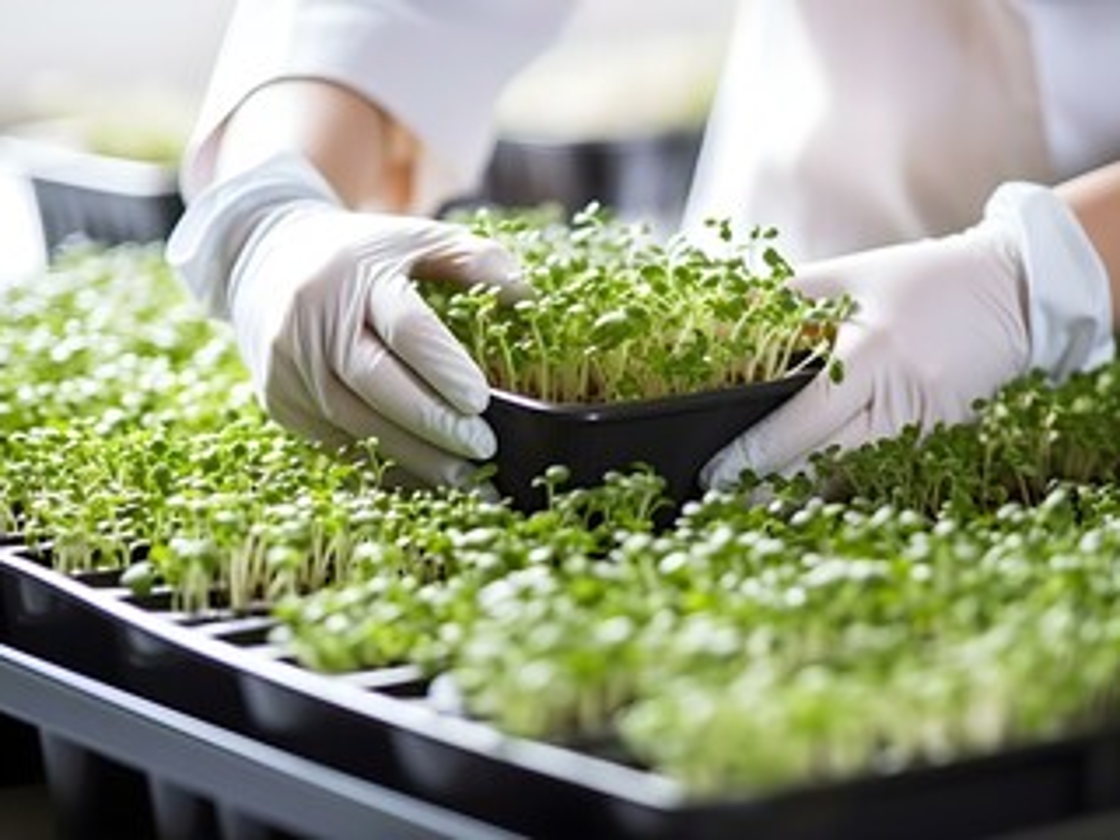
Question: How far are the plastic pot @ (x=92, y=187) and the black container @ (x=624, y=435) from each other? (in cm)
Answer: 104.1 cm.

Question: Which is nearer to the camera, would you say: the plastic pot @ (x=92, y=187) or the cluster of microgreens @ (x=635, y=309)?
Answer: The cluster of microgreens.

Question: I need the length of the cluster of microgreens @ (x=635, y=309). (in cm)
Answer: 15.6 cm.

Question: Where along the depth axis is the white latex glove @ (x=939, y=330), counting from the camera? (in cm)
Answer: 153.5 cm.

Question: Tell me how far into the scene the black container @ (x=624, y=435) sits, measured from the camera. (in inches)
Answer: 56.6 in.

